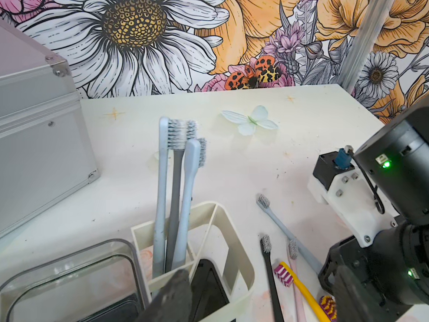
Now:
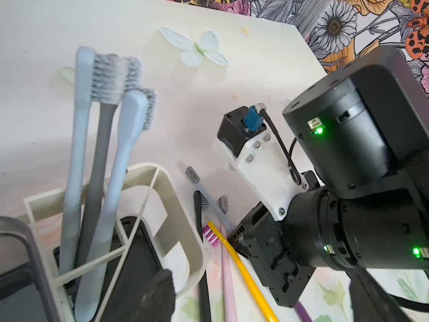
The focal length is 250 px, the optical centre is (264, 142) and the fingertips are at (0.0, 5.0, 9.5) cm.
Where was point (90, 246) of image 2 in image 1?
[171, 266]
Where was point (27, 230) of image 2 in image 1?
[133, 248]
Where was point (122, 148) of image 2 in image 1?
[187, 180]
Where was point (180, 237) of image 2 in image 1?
[239, 266]
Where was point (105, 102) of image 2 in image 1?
[176, 148]
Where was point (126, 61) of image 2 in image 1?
[186, 122]
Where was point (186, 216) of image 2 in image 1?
[243, 247]
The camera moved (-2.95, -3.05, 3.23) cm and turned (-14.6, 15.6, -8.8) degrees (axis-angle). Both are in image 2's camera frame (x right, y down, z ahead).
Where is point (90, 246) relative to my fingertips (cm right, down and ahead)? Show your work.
Match in image 1: (171, 266)
Lens distortion: small
Without the rotation = (171, 266) rotated by (14.6, -15.6, 8.8) degrees = (80, 185)
Disparity in y = 185 - 246 = -61 px
Pixels from centre = 185 - 142 = 43 px
Depth = (focal length · move down - pixels from centre · move ahead) / disparity = (250 · (-3.05) - 43 · 3.23) / (-61) = (-762.5 - 138.89) / (-61) = -901.39 / (-61) = 14.8 cm
Right of the camera ≈ -10.3 cm
Down from the camera ≈ 5.8 cm
Offset = (right, down, depth) - fingertips = (-10.3, 5.8, 14.8) - (0.0, 5.0, 9.5) = (-10.3, 0.8, 5.3) cm
Between the fingers? no
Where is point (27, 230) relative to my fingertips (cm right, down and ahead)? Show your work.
Match in image 1: (133, 248)
Lens distortion: small
Without the rotation = (133, 248) rotated by (14.6, -15.6, 8.8) degrees = (30, 164)
Disparity in y = 164 - 230 = -66 px
Pixels from centre = 164 - 142 = 22 px
Depth = (focal length · move down - pixels from centre · move ahead) / disparity = (250 · (-3.05) - 22 · 3.23) / (-66) = (-762.5 - 71.06) / (-66) = -833.56 / (-66) = 12.6 cm
Right of the camera ≈ -12.0 cm
Down from the camera ≈ 4.2 cm
Offset = (right, down, depth) - fingertips = (-12.0, 4.2, 12.6) - (0.0, 5.0, 9.5) = (-12.0, -0.8, 3.1) cm
Between the fingers? no
